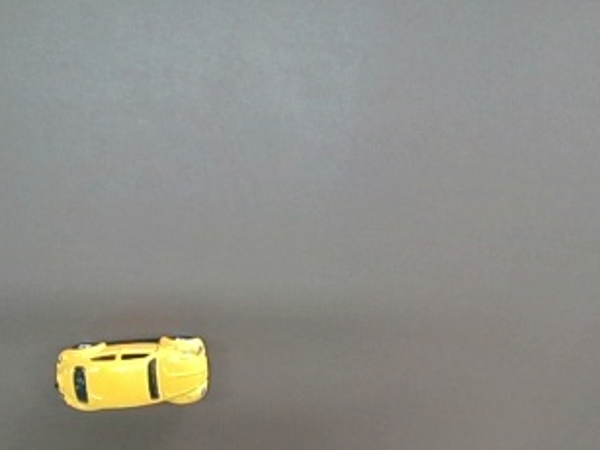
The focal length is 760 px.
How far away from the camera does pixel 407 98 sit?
55.9 cm

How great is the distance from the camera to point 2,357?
1.751 feet

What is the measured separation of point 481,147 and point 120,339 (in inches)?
11.82

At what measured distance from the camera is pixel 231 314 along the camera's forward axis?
21.78 inches

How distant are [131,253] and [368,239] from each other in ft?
0.566

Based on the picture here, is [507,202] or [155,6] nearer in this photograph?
[155,6]

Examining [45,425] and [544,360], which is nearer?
[45,425]

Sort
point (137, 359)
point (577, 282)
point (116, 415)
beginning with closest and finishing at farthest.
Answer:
point (137, 359), point (116, 415), point (577, 282)

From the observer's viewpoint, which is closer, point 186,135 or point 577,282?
point 186,135

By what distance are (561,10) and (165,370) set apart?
38.6 centimetres

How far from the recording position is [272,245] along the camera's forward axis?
1.817ft

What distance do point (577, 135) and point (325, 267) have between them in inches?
8.38

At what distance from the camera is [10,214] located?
20.81 inches

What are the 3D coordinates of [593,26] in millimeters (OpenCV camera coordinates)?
(214, -144, 573)

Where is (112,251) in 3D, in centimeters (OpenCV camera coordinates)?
(-13.5, 1.9, 53.9)

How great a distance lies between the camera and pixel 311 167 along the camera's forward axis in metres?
0.554

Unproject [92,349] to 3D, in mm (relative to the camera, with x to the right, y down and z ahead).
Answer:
(-147, 88, 526)

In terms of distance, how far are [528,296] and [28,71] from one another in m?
0.399

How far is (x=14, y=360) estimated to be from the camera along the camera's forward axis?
0.535 meters

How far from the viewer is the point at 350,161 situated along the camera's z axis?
557 millimetres

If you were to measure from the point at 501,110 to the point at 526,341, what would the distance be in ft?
0.578

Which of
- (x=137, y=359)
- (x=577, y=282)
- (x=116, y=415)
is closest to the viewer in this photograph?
(x=137, y=359)

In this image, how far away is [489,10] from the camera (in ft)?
1.845
